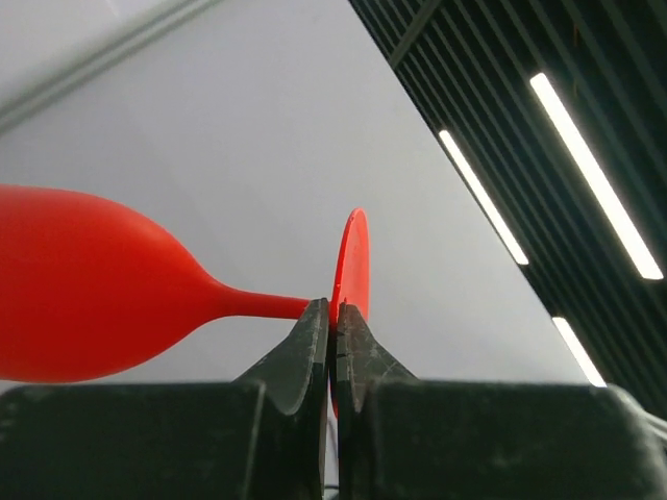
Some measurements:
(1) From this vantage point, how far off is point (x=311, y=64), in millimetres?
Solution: Its depth is about 799 mm.
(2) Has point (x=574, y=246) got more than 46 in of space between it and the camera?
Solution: Yes
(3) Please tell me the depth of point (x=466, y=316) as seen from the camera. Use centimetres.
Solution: The camera is 83.2 cm from point (x=466, y=316).
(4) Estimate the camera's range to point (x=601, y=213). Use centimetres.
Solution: Maybe 231.0 cm.
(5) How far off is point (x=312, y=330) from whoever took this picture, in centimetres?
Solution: 10.9 cm.
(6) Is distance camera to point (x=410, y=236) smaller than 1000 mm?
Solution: Yes
